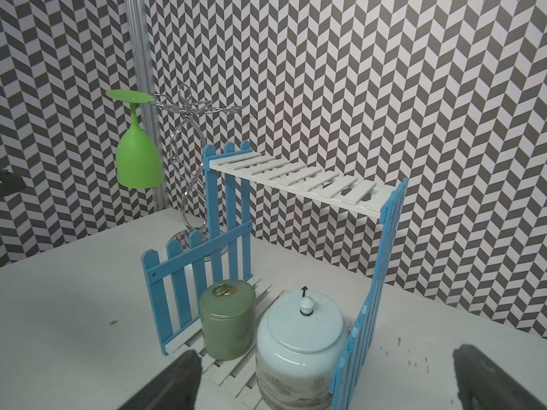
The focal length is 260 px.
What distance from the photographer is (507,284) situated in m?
0.452

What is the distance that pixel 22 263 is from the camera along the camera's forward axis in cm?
61.7

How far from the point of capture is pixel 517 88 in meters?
0.371

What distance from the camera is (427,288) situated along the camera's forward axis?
538 millimetres

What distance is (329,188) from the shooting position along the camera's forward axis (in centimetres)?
32.8

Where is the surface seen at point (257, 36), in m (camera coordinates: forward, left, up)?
(0.586, 0.029, 0.351)

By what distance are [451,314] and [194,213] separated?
75.1 cm

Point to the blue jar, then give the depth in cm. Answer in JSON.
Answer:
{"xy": [299, 351], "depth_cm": 28.4}

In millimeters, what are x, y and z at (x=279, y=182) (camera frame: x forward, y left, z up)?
(340, -12, 27)

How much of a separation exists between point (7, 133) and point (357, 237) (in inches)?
31.93

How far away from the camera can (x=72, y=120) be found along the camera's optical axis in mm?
744

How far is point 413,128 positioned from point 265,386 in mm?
478

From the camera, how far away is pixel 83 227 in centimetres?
82.3

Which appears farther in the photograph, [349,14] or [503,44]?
[349,14]

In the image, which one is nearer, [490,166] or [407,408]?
[407,408]

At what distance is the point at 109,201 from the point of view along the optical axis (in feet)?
2.835

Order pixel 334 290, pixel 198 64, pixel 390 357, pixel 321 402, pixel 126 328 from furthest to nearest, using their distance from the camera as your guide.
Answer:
1. pixel 198 64
2. pixel 334 290
3. pixel 126 328
4. pixel 390 357
5. pixel 321 402

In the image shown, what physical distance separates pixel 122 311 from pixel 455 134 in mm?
683
